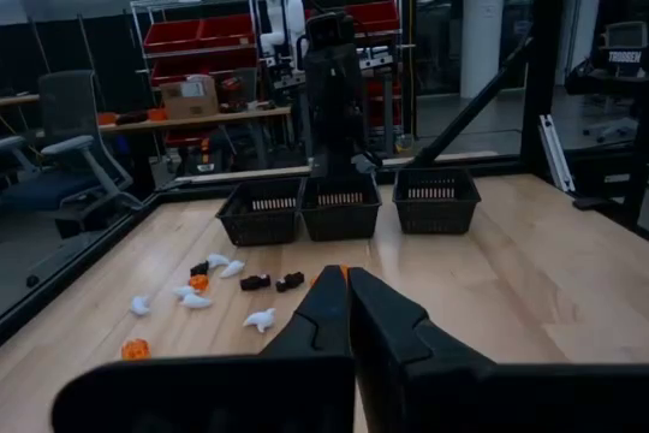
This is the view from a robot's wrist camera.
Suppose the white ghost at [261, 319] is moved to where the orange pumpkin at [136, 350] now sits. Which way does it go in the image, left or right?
left

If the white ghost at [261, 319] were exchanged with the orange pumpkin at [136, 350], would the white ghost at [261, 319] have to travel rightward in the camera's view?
no

